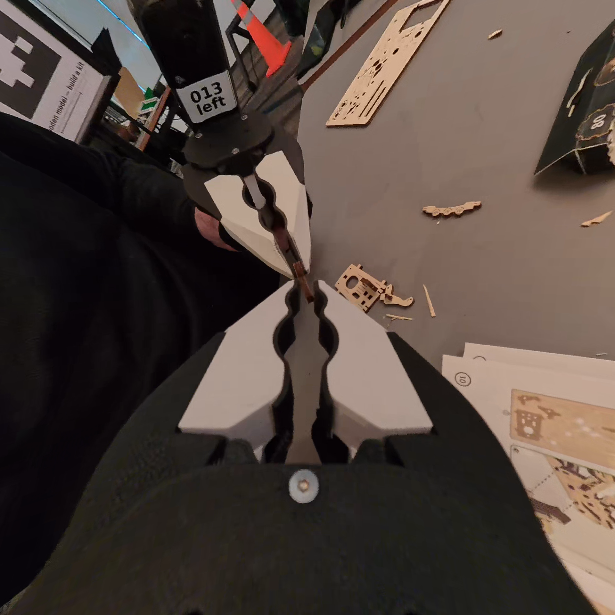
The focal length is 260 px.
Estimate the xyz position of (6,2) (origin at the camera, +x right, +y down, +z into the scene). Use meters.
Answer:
(-0.560, -0.567, 0.479)

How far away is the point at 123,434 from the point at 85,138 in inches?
32.10

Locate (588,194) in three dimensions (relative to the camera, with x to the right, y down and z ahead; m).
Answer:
(0.162, -0.065, 0.149)

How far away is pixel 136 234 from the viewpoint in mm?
301

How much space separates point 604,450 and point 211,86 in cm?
28.8

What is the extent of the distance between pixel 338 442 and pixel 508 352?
130 millimetres

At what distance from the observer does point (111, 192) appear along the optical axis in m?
0.322

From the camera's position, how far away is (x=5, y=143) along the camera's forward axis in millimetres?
248

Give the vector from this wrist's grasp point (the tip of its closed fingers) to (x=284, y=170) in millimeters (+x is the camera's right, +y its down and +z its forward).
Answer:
(-17, -82, 30)

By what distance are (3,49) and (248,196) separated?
0.737m

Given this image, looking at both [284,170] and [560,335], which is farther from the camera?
[284,170]

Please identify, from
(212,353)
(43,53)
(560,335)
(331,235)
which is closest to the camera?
(212,353)

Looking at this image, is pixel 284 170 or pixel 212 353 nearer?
pixel 212 353

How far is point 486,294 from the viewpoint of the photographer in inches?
6.55

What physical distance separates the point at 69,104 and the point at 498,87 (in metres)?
0.804

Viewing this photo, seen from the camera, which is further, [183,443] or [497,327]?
[497,327]

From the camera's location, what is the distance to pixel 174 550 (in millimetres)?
41

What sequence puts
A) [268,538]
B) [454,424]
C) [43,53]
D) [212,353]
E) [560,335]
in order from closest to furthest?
[268,538] → [454,424] → [212,353] → [560,335] → [43,53]

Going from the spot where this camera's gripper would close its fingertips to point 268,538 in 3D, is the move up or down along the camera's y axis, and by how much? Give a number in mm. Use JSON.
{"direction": "down", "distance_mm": 53}

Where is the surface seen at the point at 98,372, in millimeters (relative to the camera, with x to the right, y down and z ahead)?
(-168, 52, 207)

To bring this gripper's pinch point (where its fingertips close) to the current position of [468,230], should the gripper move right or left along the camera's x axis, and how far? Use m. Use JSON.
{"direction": "right", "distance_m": 0.116}

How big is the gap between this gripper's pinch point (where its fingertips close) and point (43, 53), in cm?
82.1

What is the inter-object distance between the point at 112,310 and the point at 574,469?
12.24 inches

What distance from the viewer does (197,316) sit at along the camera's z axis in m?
0.263

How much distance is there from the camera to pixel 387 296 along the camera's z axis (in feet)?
0.666

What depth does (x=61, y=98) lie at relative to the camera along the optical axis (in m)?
0.552

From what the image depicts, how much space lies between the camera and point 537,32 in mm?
204
